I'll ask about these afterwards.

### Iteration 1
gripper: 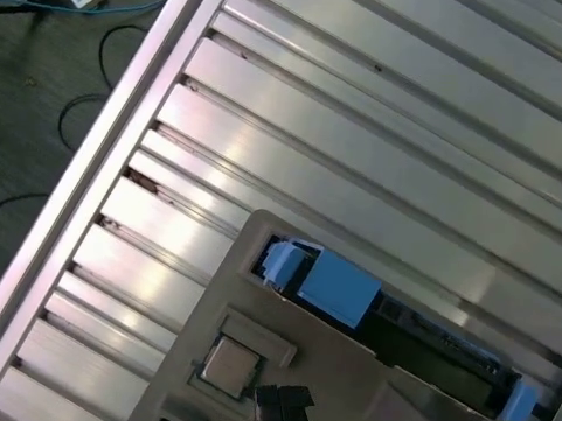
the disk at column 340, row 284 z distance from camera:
17.9 centimeters
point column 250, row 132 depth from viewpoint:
34.4 centimeters
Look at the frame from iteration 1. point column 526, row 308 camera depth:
34.8 centimeters

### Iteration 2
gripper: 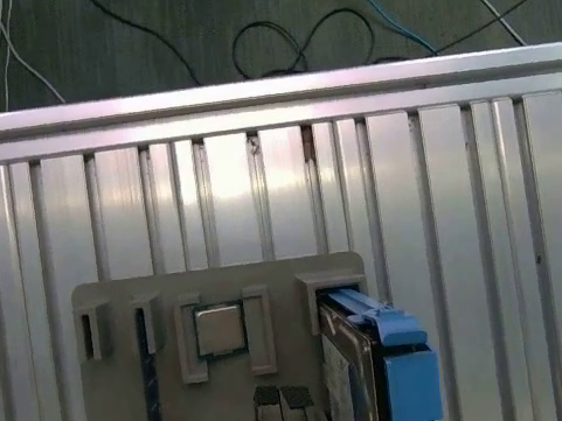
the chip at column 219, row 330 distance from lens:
31.3 centimeters
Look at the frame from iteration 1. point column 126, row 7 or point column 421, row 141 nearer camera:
point column 421, row 141
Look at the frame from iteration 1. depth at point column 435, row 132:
35.4 centimeters

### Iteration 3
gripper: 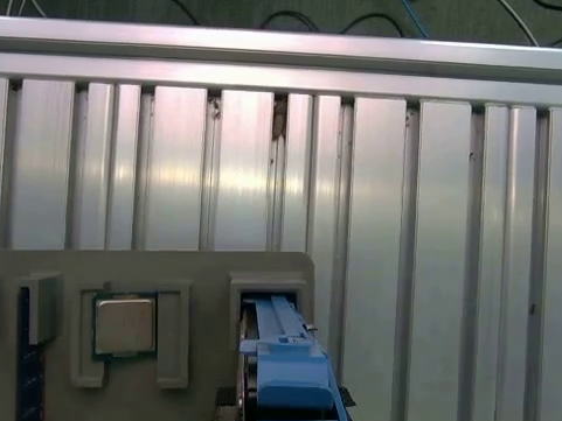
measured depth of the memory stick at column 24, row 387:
23.4 centimeters

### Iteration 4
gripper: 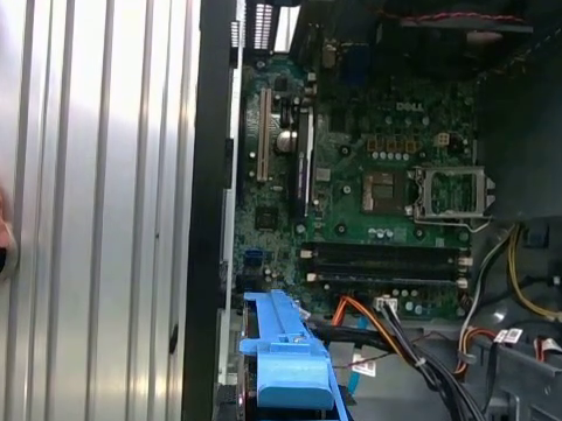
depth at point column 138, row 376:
43.6 centimeters
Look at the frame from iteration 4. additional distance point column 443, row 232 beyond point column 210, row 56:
16.6 centimeters
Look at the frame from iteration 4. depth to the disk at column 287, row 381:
10.9 centimeters
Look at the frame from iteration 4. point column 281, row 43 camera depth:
44.4 centimeters
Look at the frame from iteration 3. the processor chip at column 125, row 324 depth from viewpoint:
24.9 centimeters
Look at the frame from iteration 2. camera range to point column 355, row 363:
20.3 centimeters
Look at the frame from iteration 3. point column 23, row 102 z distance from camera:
27.1 centimeters
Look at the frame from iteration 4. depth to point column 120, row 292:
44.1 centimeters
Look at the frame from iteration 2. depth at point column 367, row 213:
34.6 centimeters
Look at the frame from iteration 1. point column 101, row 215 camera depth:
33.6 centimeters
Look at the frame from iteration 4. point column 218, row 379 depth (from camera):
27.5 centimeters
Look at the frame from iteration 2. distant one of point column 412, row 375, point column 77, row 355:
point column 77, row 355
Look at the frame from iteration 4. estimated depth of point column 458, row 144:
45.4 centimeters
